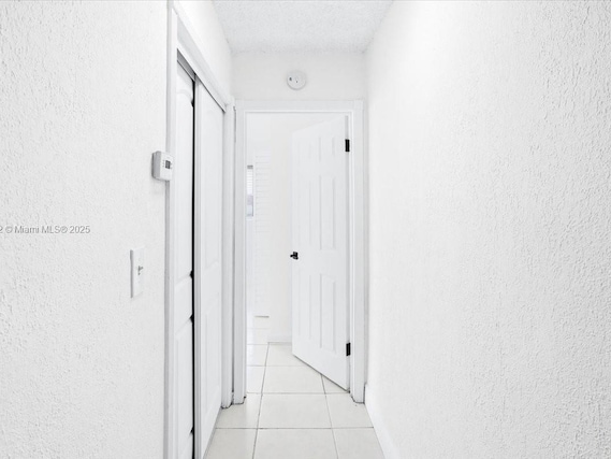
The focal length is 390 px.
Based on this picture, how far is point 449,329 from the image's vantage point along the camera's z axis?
132 cm

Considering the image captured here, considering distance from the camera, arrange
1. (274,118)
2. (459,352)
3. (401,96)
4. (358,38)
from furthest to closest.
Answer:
(274,118) > (358,38) > (401,96) > (459,352)

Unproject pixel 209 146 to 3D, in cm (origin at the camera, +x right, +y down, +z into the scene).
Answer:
(-52, -45, 212)

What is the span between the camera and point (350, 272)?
2688 mm

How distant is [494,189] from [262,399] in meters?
2.19

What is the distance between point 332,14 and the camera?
7.18 ft

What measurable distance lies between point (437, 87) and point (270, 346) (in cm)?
294

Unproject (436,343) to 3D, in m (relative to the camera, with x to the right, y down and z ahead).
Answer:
(0.48, 0.41, 1.43)

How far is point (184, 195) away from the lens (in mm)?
1723

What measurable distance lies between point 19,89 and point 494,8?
1096mm

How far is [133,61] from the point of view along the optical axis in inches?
39.8

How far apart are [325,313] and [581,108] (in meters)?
2.42

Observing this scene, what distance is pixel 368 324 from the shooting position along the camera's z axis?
8.54 ft

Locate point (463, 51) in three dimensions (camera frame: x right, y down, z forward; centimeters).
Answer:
(49, -55, 121)

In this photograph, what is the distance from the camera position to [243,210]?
2.57 metres

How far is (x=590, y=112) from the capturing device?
2.35 feet

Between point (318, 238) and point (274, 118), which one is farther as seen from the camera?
point (274, 118)

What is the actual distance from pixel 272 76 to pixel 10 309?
2350mm

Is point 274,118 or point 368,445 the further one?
point 274,118

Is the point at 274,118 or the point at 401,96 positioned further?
the point at 274,118

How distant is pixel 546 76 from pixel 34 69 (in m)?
0.97

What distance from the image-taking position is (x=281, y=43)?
250 cm

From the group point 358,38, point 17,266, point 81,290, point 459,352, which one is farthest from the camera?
point 358,38
